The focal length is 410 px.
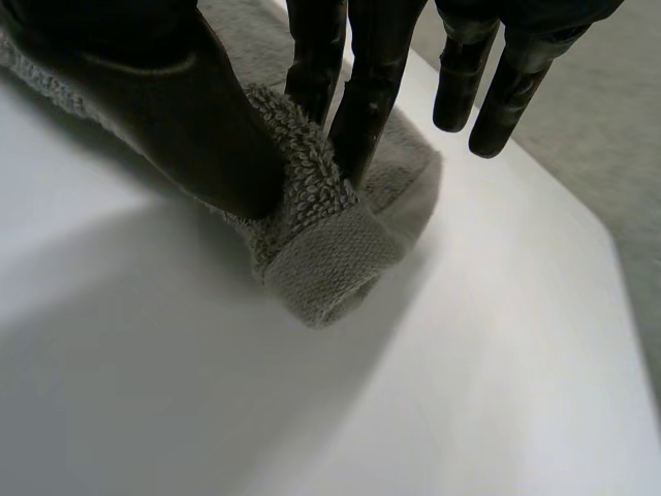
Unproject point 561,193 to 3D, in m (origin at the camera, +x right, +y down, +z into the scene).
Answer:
(0.308, -0.067, 0.531)

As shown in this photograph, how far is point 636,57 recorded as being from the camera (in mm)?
490

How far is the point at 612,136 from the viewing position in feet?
1.731

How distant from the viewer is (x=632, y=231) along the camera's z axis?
1.817ft

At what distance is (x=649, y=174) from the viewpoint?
1.715 ft

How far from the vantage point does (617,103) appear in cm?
51.4

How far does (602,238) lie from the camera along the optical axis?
20.29 inches

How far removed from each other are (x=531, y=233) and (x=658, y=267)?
0.300 metres

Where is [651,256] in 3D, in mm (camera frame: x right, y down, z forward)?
(444, 17, 552)

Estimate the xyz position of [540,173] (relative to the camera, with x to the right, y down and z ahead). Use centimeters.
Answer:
(28.3, -9.5, 53.5)

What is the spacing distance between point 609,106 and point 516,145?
116 millimetres

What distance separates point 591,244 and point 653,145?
16.6 centimetres

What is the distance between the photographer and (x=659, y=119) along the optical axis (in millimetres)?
500

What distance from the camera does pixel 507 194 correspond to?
1.393ft

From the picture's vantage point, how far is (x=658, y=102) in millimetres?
495
